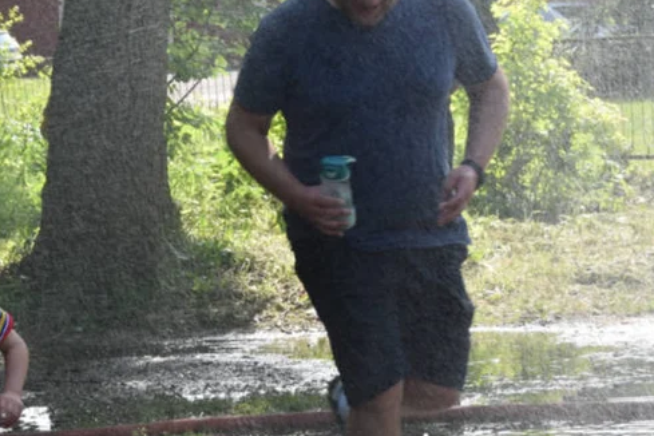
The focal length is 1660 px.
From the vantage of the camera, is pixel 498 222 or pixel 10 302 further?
pixel 498 222

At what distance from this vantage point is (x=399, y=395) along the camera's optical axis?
201 inches

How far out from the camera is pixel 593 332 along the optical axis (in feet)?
32.0

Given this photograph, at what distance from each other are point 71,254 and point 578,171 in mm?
5004

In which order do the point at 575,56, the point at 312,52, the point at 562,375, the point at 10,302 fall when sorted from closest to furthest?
the point at 312,52
the point at 562,375
the point at 10,302
the point at 575,56

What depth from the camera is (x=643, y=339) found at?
9472mm

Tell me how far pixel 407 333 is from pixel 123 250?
18.7 ft

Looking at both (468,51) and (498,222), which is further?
(498,222)

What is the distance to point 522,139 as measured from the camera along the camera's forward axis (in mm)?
13804

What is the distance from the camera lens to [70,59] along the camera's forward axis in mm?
10777

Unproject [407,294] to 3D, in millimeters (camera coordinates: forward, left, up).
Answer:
(5128, -245, -237)

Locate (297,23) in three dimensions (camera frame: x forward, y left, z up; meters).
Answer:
(5.04, 0.09, 0.59)

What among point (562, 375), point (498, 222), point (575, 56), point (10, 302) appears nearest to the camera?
point (562, 375)

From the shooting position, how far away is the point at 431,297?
16.8ft

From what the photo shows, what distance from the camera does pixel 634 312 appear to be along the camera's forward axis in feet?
33.9

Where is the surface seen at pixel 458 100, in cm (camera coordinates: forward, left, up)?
(1381, -107, 96)

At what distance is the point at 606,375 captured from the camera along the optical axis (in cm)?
846

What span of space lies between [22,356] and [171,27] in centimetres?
988

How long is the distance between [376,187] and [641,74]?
14.9 metres

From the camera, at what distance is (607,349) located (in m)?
9.19

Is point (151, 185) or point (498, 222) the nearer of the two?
point (151, 185)

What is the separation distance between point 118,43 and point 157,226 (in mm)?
1219

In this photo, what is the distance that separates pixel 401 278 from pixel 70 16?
614 centimetres
